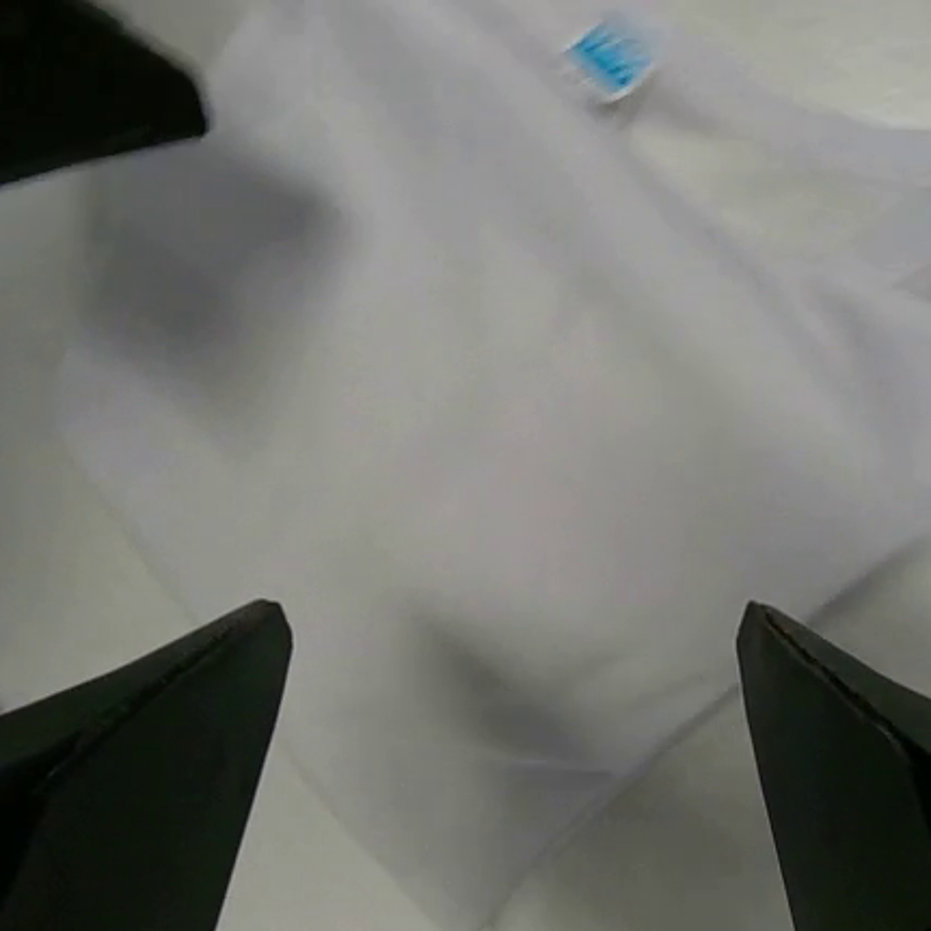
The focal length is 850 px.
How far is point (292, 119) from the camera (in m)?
0.260
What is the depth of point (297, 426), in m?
0.268
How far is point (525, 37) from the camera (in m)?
0.226
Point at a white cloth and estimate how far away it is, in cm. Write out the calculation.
Pixel: (491, 372)
Edges: (212, 613), (779, 100)
Span in pixels = sqrt((779 - 212)**2 + (613 - 100)**2) = 765 px
Physical span ~ 23.2 cm
Depth = focal length * physical span / span in pixels = 850 * 23.2 / 765 = 25.8 cm
